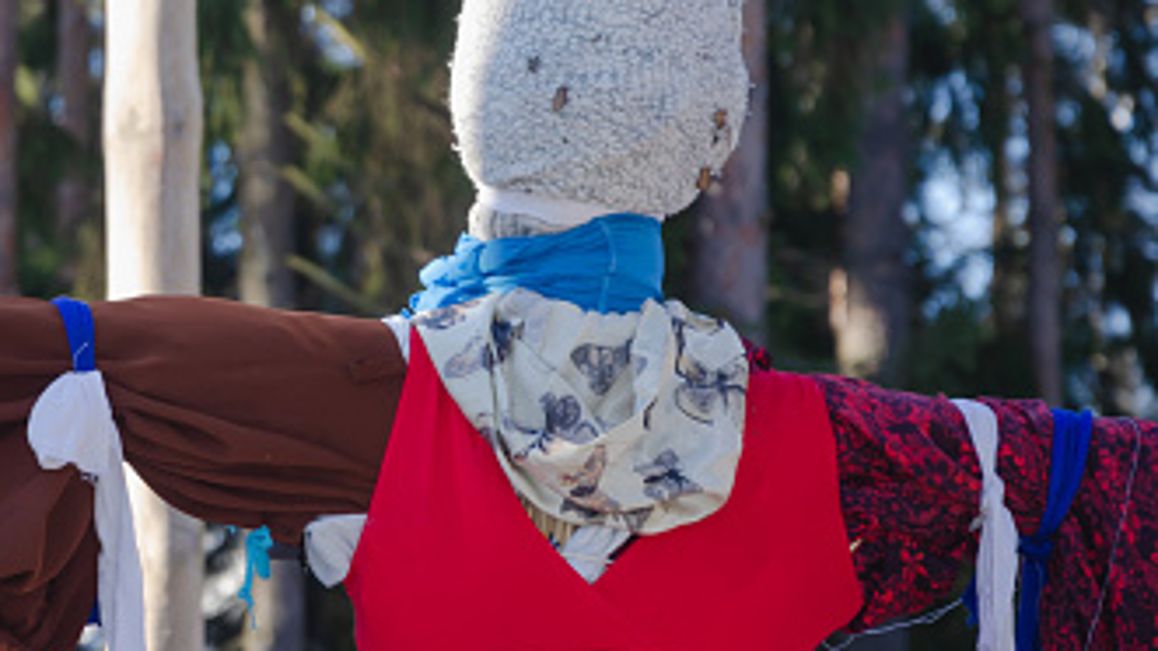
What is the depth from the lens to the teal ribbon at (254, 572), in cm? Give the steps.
Opposite edges: (265, 527), (253, 625)
Physical span across the line of sight ≈ 15.7 cm
Apparent span = √((265 − 253)² + (625 − 527)²) = 99 px
Focal length ≈ 4220 px
Depth = focal length × physical span ÷ apparent span = 4220 × 15.7 ÷ 99 = 669.2 cm
